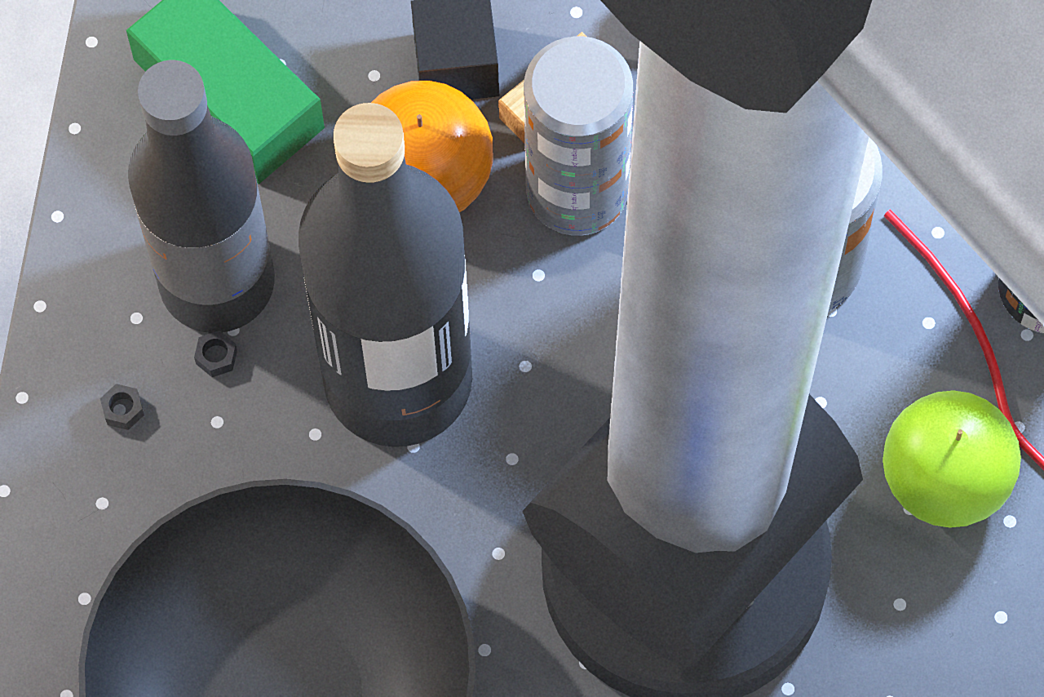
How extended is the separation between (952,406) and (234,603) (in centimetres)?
36.7

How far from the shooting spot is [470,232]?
73.01 inches

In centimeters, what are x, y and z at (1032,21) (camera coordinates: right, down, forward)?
(15.0, -9.6, 105.4)

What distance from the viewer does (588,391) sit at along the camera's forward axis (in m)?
1.823

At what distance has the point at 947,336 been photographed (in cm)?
183.2

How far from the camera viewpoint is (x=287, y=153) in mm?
1861

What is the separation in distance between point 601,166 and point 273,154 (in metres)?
0.184

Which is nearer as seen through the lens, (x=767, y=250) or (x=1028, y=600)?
(x=767, y=250)

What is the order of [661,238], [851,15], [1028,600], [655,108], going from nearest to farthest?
1. [851,15]
2. [655,108]
3. [661,238]
4. [1028,600]

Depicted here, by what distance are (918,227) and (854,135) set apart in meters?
0.650

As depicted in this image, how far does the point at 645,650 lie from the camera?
5.704ft

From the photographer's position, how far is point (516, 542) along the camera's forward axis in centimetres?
179.5

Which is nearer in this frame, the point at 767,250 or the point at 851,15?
the point at 851,15

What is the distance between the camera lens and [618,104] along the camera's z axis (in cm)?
173.2

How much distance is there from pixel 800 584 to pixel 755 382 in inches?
14.09

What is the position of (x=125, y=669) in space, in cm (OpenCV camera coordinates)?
(-19.3, 15.6, 175.2)

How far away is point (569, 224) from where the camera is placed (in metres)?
1.835
